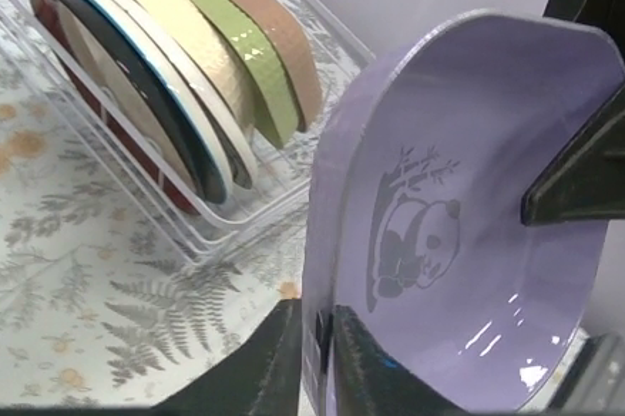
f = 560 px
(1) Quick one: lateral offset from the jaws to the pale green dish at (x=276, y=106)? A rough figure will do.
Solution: Left: 4 centimeters
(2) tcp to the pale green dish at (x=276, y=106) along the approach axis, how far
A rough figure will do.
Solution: About 29 centimeters
